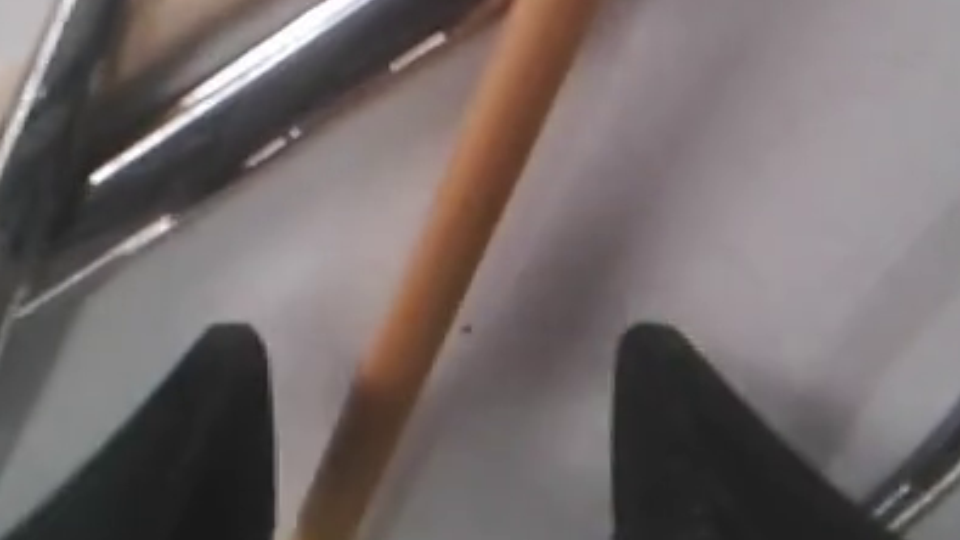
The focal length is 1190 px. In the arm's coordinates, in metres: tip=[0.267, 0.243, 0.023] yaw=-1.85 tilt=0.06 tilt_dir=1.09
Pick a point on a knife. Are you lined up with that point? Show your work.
Knife: at (239, 122)
Going straight down, the gripper lands at: (435, 376)
Error right in the image ≈ -0.021 m
Error up in the image ≈ 0.031 m
Image right, in the arm's axes = (cos(yaw), sin(yaw)) = (cos(-1.85), sin(-1.85)) = (-0.276, -0.961)
Image up, in the arm's axes = (-sin(yaw), cos(yaw)) = (0.961, -0.276)
Move = error right × image right + error up × image up = -0.021 × (-0.276, -0.961) + 0.031 × (0.961, -0.276) = (0.036, 0.012) m
Target = tip + move = (0.267, 0.243) + (0.036, 0.012) = (0.303, 0.255) m
Distance to move = √(0.036² + 0.012²) = 0.038 m
Lined up (within 0.02 m)? 0.038 ≥ 0.02, so no
